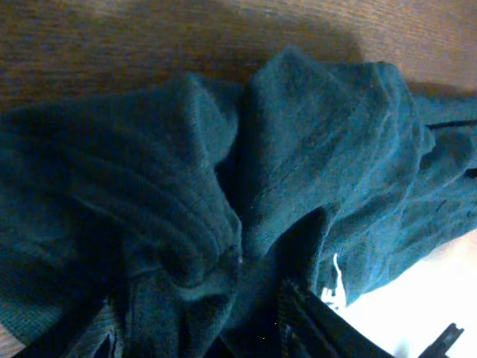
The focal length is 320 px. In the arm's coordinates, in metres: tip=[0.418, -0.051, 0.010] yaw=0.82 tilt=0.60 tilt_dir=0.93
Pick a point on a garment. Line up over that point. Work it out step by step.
Garment: at (157, 198)
Spot straight below the gripper: (163, 255)
Offset right in the image ~ -0.018 m
Offset up in the image ~ 0.040 m
Image right, in the arm's axes = (cos(yaw), sin(yaw)) = (cos(0.82), sin(0.82)) = (0.682, 0.731)
Image up, in the arm's axes = (-sin(yaw), cos(yaw)) = (-0.731, 0.682)
Move = offset right * image right + offset up * image up = -0.018 * (0.682, 0.731) + 0.040 * (-0.731, 0.682) = (-0.042, 0.014) m
Goal = tip + move = (0.418, -0.051) + (-0.042, 0.014) = (0.376, -0.037) m
Distance to move = sqrt((-0.042)**2 + 0.014**2) = 0.044 m
Lined up to begin with (within 0.02 m)? 0.044 >= 0.02, so no
